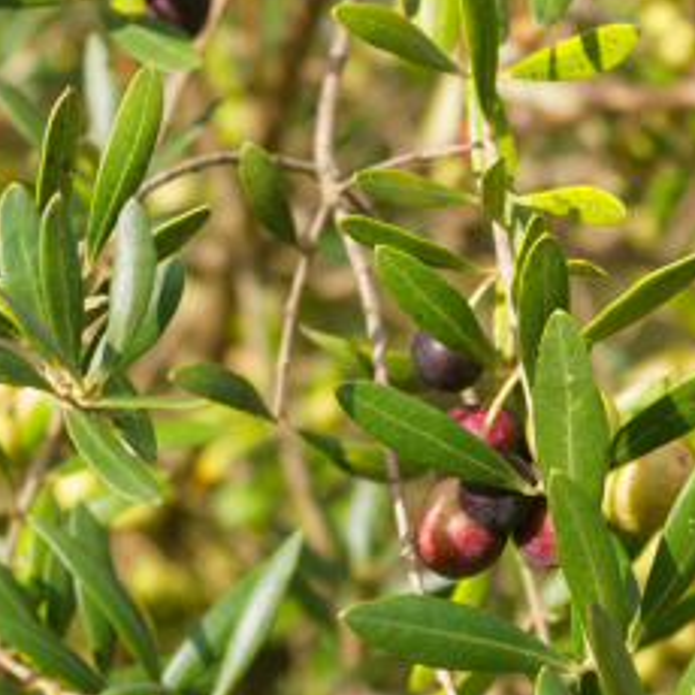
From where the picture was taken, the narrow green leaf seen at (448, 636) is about 0.350 m away.
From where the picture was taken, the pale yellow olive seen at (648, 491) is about 0.390 m away.
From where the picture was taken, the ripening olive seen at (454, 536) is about 0.372 m away.
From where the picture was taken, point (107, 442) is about 0.363 m away.
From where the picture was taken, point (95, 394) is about 0.369 m away.
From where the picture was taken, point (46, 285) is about 0.351 m away.
